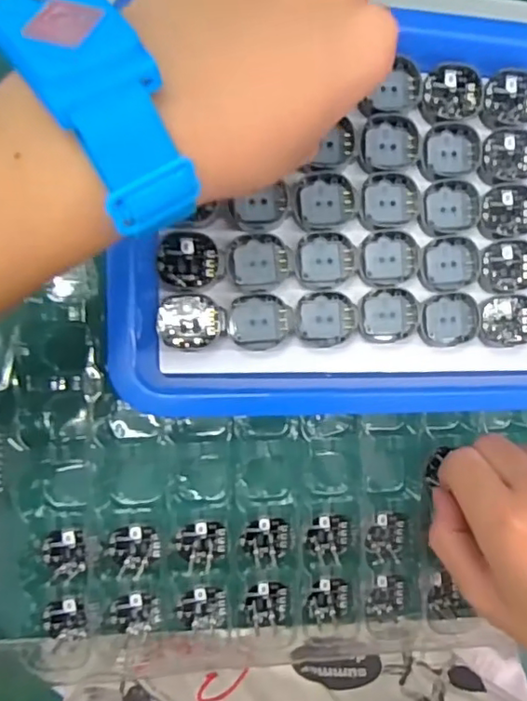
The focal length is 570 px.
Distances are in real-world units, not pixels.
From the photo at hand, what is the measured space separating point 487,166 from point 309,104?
12.6cm

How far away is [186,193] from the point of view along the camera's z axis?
156 millimetres

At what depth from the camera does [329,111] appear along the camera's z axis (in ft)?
0.577

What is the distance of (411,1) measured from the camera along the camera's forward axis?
299 millimetres

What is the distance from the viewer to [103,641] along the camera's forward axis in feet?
0.910

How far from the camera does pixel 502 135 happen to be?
0.834 ft

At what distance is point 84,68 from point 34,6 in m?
0.019

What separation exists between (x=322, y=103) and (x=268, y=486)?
18.5cm

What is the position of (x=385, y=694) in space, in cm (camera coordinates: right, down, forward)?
(7.4, 20.3, 31.8)

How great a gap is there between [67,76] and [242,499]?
0.202 metres

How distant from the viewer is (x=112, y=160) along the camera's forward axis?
0.478 feet

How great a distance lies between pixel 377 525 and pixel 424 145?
0.617 feet

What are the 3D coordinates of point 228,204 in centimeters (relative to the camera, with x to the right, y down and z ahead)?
(-1.2, -6.3, 25.6)

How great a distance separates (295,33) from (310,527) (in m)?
0.217

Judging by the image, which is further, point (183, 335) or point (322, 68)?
point (183, 335)

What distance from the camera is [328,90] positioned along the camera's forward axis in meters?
0.172

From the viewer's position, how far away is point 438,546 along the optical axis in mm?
245

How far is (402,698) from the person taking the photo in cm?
31.5

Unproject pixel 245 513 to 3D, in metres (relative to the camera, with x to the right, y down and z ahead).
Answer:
(-0.006, 0.082, 0.284)
